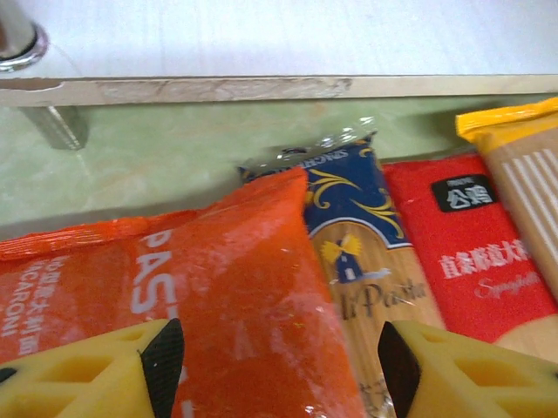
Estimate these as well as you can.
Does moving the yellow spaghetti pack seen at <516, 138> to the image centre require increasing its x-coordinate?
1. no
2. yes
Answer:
1.
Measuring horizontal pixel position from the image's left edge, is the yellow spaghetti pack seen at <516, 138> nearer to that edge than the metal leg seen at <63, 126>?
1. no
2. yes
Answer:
1.
